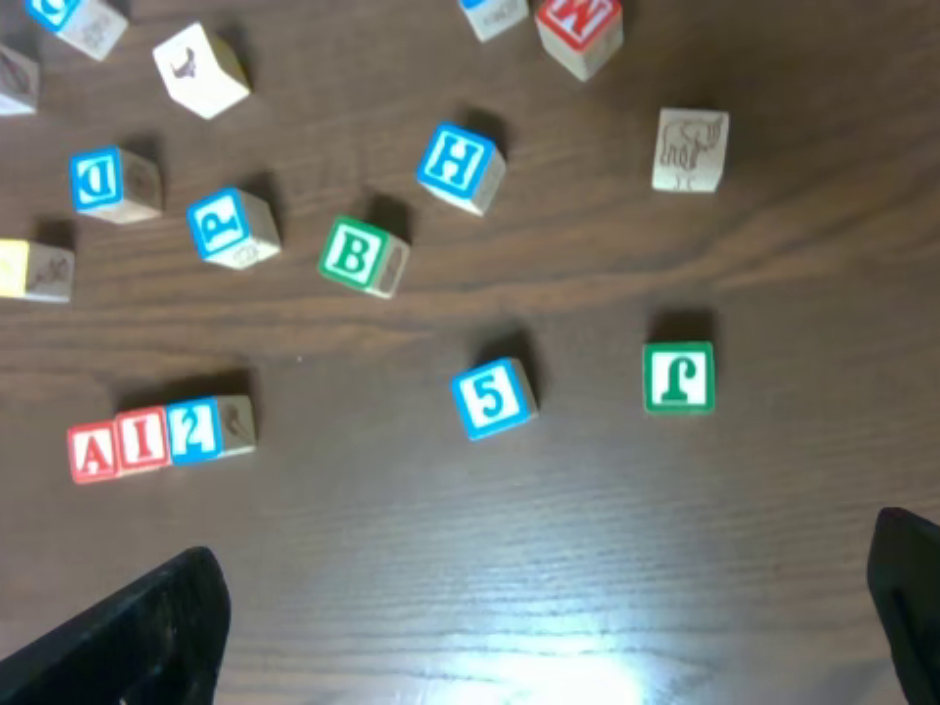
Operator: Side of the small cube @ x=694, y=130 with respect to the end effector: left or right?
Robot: right
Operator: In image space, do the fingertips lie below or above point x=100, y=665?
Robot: above
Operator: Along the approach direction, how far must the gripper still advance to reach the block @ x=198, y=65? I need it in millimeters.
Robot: about 284 millimeters
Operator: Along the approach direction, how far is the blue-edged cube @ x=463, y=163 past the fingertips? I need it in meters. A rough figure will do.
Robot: about 0.24 meters
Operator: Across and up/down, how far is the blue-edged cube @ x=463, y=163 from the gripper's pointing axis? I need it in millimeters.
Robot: left 30 millimeters, then up 27 millimeters
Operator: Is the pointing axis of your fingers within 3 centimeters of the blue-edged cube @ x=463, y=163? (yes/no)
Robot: no
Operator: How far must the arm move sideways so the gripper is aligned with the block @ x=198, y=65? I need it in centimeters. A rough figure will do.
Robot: left 17 centimeters
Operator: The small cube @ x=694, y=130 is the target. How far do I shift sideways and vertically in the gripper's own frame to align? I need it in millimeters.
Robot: right 74 millimeters, then up 43 millimeters
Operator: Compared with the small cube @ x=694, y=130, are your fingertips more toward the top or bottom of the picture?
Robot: bottom
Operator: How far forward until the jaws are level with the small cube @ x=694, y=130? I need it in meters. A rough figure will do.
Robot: about 0.22 meters
